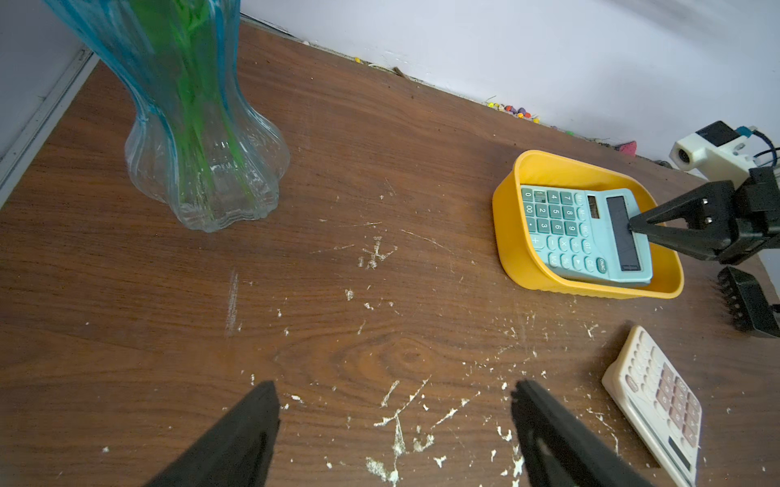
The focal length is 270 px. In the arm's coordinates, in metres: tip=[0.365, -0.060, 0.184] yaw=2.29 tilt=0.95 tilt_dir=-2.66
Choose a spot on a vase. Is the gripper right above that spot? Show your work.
Vase: at (207, 154)
Spot straight below the gripper: (331, 385)
Offset right in the image ~ -0.109 m
Offset up in the image ~ 0.137 m
Image right, in the arm's axes = (cos(yaw), sin(yaw)) = (cos(2.29), sin(2.29)) = (-0.659, 0.752)
Image up, in the arm's axes = (-sin(yaw), cos(yaw)) = (-0.752, -0.659)
Move = offset right * image right + offset up * image up = -0.109 * (-0.659, 0.752) + 0.137 * (-0.752, -0.659) = (-0.031, -0.172) m
Goal = tip + move = (0.365, -0.060) + (-0.031, -0.172) = (0.334, -0.232) m
Length of the move = sqrt((-0.031)**2 + (-0.172)**2) = 0.175 m
Lined up (within 0.02 m)? 0.175 >= 0.02, so no
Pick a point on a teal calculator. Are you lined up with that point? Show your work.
Teal calculator: at (589, 247)
Spot straight below the gripper: (331, 385)
Offset right in the image ~ 0.290 m
Offset up in the image ~ 0.138 m
Image right, in the arm's axes = (cos(yaw), sin(yaw)) = (cos(2.29), sin(2.29)) = (-0.659, 0.752)
Image up, in the arm's axes = (-sin(yaw), cos(yaw)) = (-0.752, -0.659)
Move = offset right * image right + offset up * image up = 0.290 * (-0.659, 0.752) + 0.138 * (-0.752, -0.659) = (-0.295, 0.127) m
Goal = tip + move = (0.365, -0.060) + (-0.295, 0.127) = (0.070, 0.067) m
Length of the move = sqrt((-0.295)**2 + 0.127**2) = 0.321 m
Lined up (within 0.02 m)? 0.321 >= 0.02, so no
